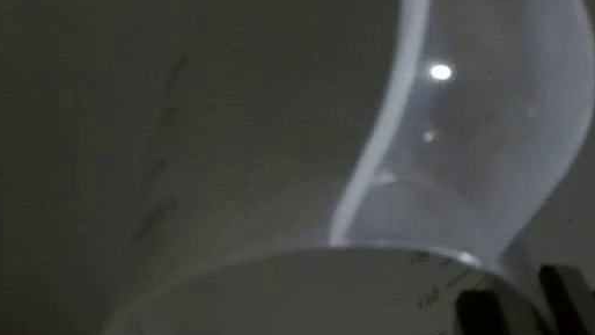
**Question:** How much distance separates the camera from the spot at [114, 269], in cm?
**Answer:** about 27.8 centimeters

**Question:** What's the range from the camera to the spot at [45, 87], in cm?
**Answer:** about 26.6 centimeters

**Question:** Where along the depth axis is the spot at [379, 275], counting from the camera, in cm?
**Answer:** about 24.4 centimeters

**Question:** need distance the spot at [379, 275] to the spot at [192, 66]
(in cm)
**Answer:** about 8.0 centimeters

